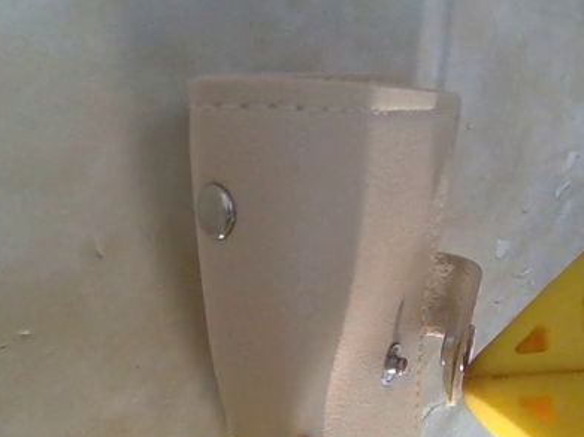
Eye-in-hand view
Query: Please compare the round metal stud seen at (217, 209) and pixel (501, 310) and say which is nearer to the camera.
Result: The round metal stud seen at (217, 209) is closest.
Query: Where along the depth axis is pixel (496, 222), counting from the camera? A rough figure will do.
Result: Its depth is about 18 centimeters.
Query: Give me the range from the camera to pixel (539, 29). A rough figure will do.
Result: It's roughly 17 centimeters from the lens.
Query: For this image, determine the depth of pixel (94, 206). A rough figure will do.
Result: Estimated at 9 centimeters.
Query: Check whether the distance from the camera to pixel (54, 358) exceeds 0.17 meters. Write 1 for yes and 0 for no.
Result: 0
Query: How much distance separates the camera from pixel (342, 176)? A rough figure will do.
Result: 9 centimeters from the camera.
